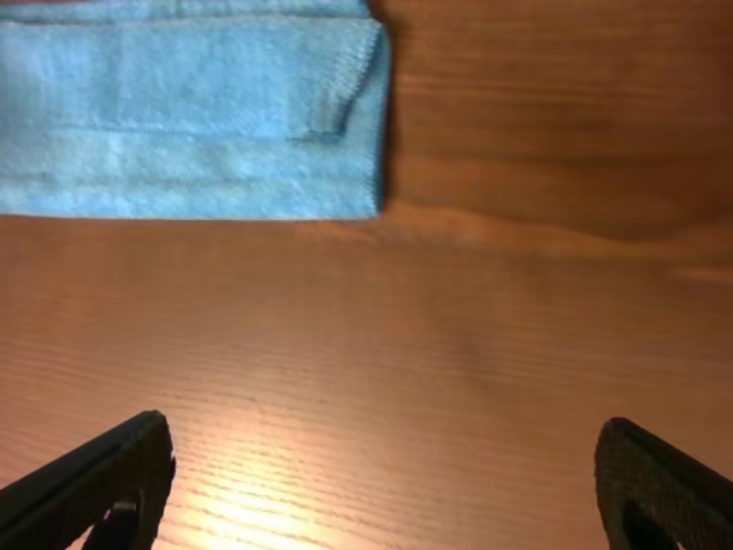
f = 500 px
I want the one farther from the camera, the spot at pixel <116, 384> or the spot at pixel <732, 445>.

the spot at pixel <116, 384>

camera to the spot at pixel <674, 327> distance pls

8.7 in

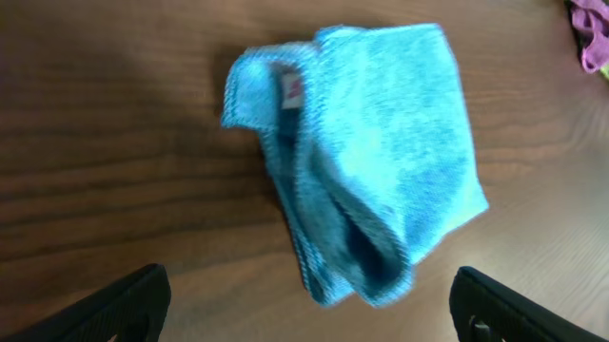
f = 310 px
I want the one farther from the camera, the spot at pixel <119, 123> or the spot at pixel <538, 290>.

the spot at pixel <538, 290>

camera to the spot at pixel <287, 118> distance pls

5.6 in

